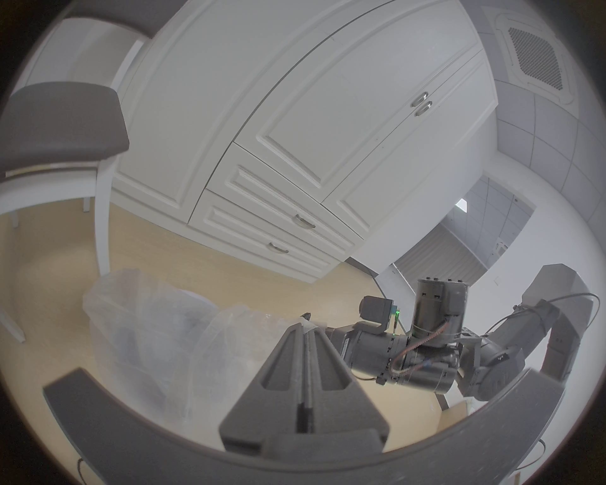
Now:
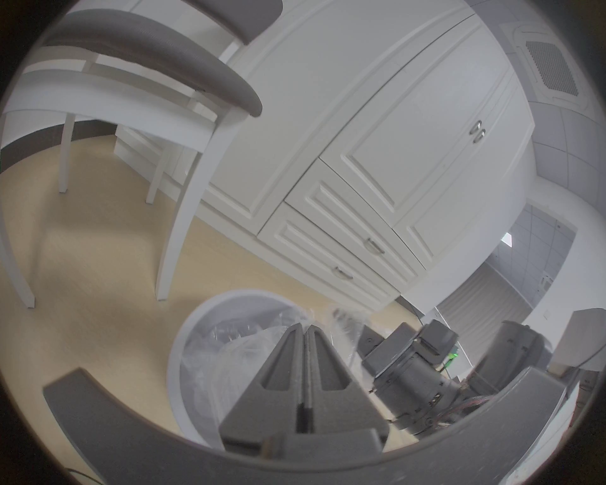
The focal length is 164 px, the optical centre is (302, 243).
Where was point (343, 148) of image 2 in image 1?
[258, 130]
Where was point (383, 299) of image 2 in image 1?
[324, 267]
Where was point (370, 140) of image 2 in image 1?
[287, 116]
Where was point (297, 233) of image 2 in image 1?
[225, 216]
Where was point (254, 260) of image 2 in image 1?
[191, 246]
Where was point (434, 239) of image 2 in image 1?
[368, 211]
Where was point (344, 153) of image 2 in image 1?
[260, 134]
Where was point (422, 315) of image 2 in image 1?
[377, 275]
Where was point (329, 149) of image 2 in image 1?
[242, 131]
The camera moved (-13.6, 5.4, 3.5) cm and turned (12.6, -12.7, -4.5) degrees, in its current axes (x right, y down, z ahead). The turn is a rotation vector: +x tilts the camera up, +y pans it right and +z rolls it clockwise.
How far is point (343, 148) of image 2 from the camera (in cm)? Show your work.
Same point in image 1: (258, 130)
Lens distortion: too large to triangulate
Depth ≈ 46.8 cm
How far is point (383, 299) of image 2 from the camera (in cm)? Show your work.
Same point in image 1: (324, 267)
Lens distortion: too large to triangulate
Depth ≈ 82.2 cm
